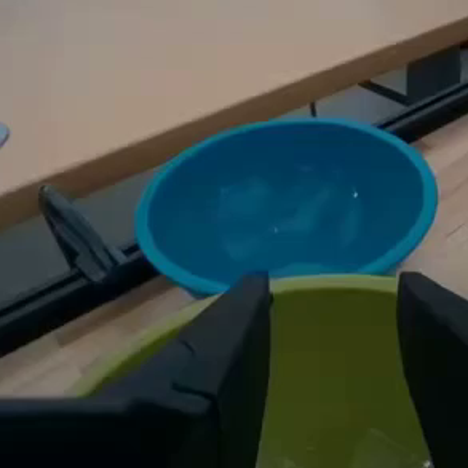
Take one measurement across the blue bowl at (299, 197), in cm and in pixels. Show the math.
Real size ~ 14.7 cm
Edge pixels: (136, 220), (435, 185)
Size in the image = sqrt((435 - 136)**2 + (220 - 185)**2) = 301 px
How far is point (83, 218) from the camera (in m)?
0.32
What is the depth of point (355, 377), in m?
0.19
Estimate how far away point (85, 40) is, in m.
0.60
